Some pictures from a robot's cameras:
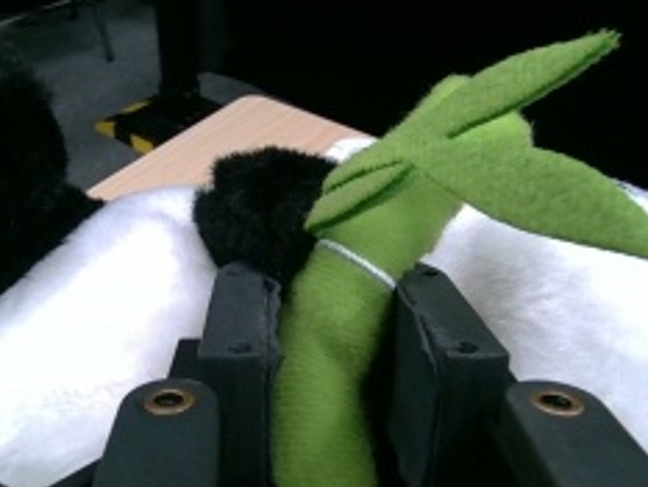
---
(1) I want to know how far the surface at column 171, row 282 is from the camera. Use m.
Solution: 0.101
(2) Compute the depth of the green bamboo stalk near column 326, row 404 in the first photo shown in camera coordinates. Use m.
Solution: 0.088
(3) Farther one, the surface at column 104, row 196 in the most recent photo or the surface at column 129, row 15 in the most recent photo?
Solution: surface at column 129, row 15 in the most recent photo
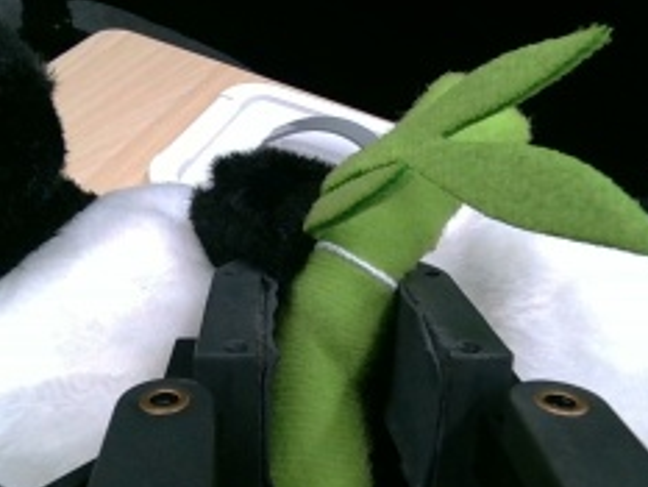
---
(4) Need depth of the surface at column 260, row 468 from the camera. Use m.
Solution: 0.078
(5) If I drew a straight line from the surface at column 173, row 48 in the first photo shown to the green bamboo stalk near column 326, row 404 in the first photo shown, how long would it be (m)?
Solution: 1.832
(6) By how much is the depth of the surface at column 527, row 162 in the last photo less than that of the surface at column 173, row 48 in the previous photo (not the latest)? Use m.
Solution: 1.674
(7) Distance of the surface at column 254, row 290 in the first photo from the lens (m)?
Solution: 0.093
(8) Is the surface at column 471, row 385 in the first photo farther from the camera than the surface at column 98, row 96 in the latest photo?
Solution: nope
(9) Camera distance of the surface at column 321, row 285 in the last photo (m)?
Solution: 0.097
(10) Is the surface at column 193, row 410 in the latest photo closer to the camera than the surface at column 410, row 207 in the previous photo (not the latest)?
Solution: yep
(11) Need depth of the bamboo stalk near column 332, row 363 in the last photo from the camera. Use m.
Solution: 0.094
